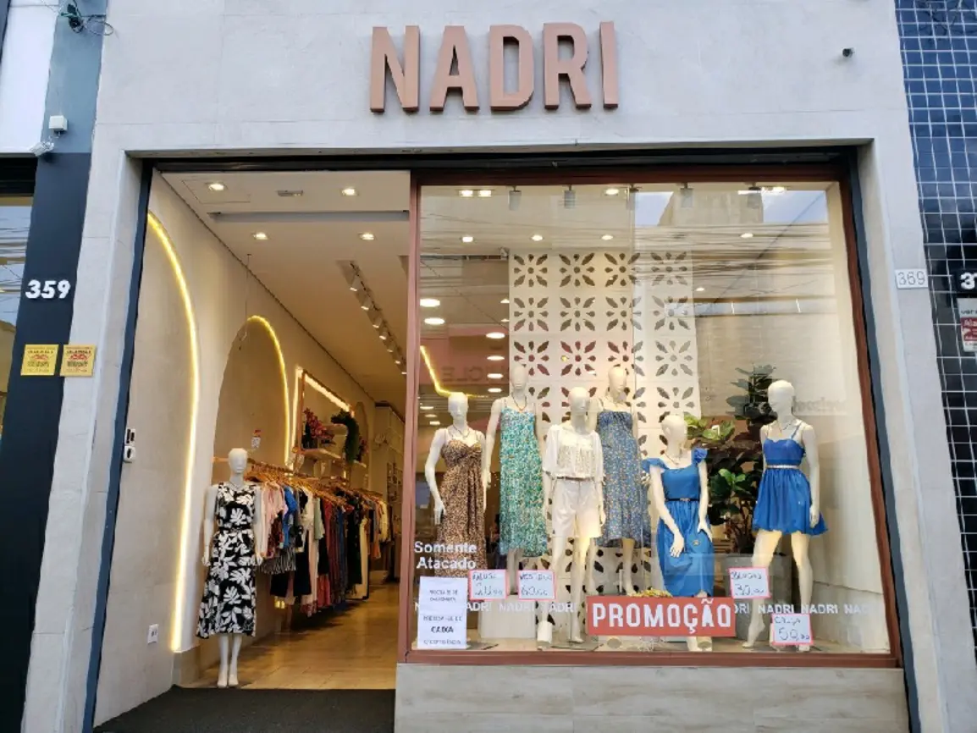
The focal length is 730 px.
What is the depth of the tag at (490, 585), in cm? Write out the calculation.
Opposite edges: (468, 585), (507, 585)
Physical size ≈ 23.9 cm
Size in pixels = 507 - 468 = 39 px
Depth = focal length * physical size / size in pixels = 730 * 23.9 / 39 = 447.4 cm
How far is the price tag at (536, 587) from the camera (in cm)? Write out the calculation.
Opposite edges: (517, 585), (554, 585)
Physical size ≈ 22.9 cm
Size in pixels = 554 - 517 = 37 px
Depth = focal length * physical size / size in pixels = 730 * 22.9 / 37 = 451.8 cm
